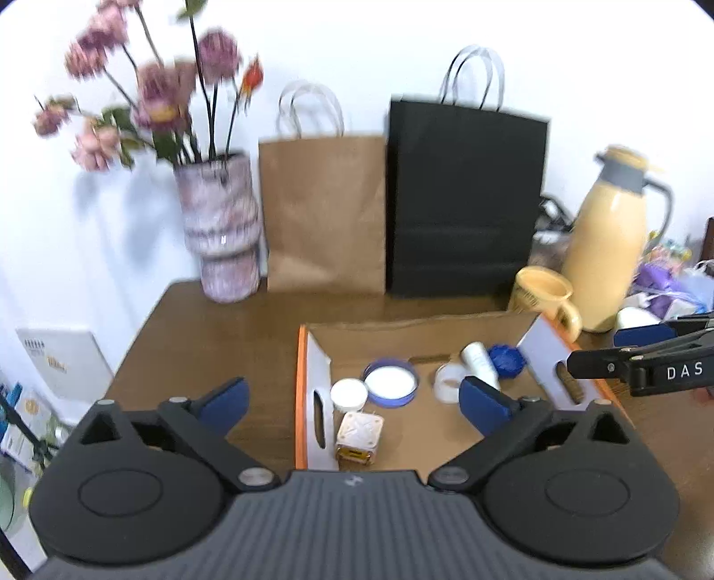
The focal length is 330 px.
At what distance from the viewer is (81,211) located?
528 mm

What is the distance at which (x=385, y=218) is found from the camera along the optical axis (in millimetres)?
530

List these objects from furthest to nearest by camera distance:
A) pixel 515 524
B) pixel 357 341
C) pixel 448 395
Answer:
pixel 357 341 > pixel 448 395 > pixel 515 524

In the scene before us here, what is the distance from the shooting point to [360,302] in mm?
555

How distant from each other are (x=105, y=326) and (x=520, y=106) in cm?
107.5

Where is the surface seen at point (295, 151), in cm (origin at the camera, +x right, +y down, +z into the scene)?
(-9.6, -23.1, 48.8)

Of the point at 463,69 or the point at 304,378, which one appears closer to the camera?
the point at 304,378

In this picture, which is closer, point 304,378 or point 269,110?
point 304,378

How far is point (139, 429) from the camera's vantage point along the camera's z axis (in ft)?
0.254

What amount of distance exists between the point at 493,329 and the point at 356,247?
25.5cm

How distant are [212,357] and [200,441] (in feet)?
1.320

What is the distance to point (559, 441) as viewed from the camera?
0.079m

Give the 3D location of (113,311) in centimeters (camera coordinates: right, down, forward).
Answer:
(-60.2, 3.4, 67.0)

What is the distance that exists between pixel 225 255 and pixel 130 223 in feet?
0.903

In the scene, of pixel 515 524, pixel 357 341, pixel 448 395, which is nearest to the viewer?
pixel 515 524

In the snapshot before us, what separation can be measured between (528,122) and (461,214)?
192mm

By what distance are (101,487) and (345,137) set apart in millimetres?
517

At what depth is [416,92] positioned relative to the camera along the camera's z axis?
0.478 metres

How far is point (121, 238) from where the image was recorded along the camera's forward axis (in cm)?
57.7

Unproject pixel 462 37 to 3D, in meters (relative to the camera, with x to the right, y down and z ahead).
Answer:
(0.183, -0.446, 0.420)

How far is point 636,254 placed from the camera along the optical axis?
39.6 centimetres

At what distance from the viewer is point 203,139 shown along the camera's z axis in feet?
1.580

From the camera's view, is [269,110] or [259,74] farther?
[269,110]
